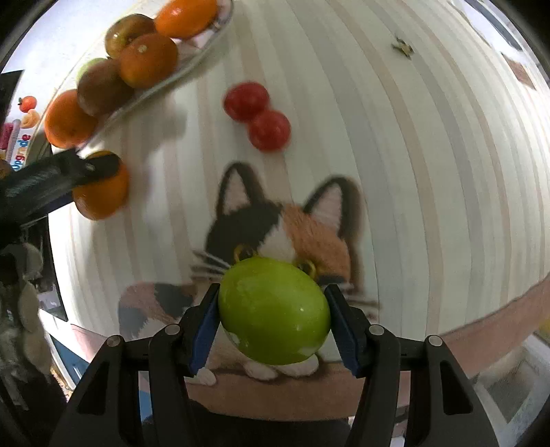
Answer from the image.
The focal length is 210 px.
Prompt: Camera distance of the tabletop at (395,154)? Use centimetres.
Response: Approximately 11.1 cm

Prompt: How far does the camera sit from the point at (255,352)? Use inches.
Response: Approximately 3.4 in

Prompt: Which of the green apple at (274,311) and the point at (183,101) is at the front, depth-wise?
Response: The green apple at (274,311)

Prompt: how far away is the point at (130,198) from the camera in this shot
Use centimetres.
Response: Approximately 16.3 cm

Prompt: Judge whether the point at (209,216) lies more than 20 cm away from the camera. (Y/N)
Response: N

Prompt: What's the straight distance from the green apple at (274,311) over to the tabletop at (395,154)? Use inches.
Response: Approximately 4.5 in

